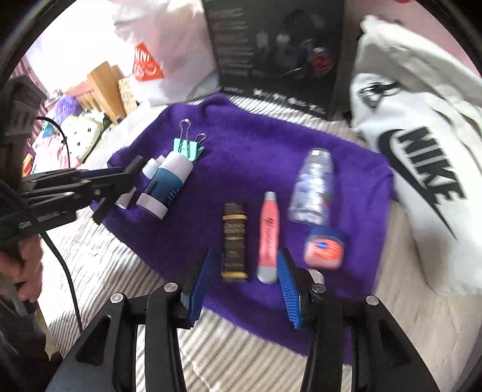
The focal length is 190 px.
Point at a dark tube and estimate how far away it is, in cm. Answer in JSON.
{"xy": [235, 241], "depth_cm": 16.8}
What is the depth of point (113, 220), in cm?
18.1
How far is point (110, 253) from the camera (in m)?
0.19
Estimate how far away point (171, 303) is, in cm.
6.6
